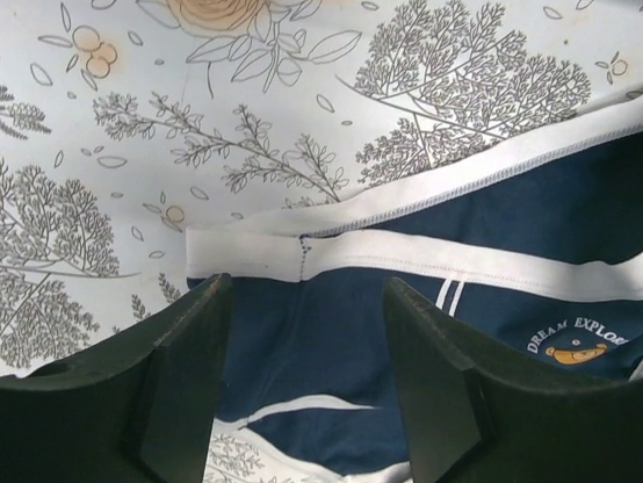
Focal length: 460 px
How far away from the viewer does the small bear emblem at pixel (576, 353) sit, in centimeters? 19.3 cm.
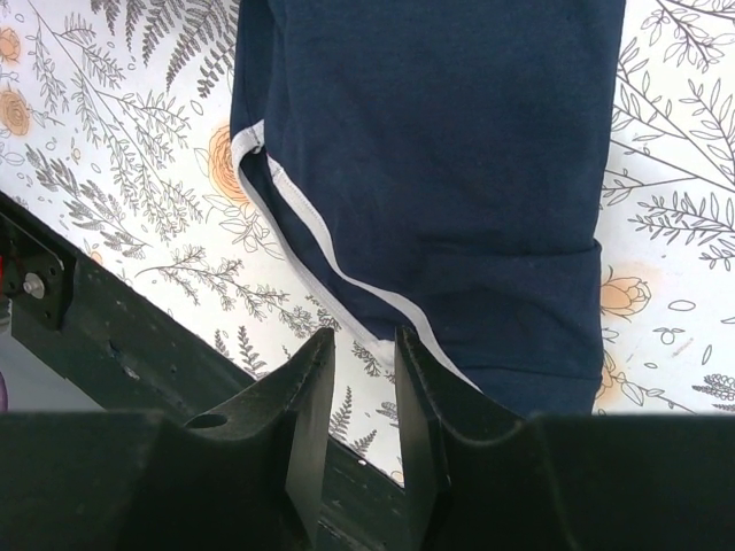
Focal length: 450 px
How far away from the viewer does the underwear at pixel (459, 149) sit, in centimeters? 16.8 cm.
